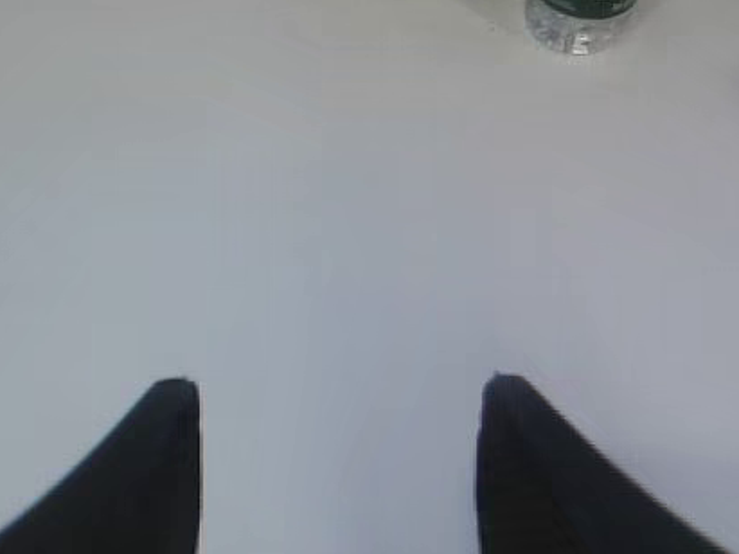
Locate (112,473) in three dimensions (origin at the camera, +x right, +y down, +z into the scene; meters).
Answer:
(-0.027, 0.020, 0.092)

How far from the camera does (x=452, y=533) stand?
33.9cm

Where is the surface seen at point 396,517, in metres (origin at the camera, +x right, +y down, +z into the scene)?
(0.010, 0.089, 0.341)

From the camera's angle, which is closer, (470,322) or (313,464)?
(313,464)

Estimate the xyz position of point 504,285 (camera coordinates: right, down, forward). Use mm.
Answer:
(61, 3, 404)

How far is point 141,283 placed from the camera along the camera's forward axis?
391 millimetres

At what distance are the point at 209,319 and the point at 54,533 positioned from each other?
304 mm

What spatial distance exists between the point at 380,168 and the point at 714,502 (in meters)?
0.206

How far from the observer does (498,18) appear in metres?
0.513

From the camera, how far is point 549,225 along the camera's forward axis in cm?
42.6

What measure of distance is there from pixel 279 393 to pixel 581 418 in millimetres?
123

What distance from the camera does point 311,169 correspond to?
1.431 feet

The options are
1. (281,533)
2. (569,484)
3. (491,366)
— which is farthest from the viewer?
(491,366)

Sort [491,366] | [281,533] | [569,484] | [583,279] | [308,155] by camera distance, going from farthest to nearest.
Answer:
[308,155]
[583,279]
[491,366]
[281,533]
[569,484]

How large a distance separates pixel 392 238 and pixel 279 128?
90 mm

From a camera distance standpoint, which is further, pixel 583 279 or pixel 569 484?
pixel 583 279

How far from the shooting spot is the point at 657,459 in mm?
363

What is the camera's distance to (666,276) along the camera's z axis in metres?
0.413

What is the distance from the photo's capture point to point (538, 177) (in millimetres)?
444

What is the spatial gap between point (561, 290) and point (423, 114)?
0.406ft

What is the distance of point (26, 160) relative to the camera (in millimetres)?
428

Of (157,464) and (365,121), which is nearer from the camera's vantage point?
(157,464)

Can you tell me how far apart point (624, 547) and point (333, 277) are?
1.055ft
